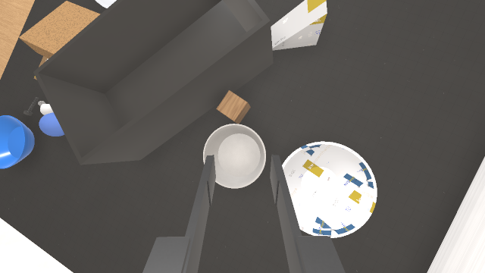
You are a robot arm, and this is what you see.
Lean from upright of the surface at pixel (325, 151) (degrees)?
44°
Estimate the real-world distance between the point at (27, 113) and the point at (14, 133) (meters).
0.064 m
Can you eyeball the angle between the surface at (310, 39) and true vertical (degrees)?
0°
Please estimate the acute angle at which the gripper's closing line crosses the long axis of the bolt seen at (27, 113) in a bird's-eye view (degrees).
55°
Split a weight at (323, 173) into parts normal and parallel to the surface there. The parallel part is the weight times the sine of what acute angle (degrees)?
0°
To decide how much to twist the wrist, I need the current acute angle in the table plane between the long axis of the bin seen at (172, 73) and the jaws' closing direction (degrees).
33°
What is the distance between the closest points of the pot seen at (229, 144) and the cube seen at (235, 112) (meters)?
0.005 m
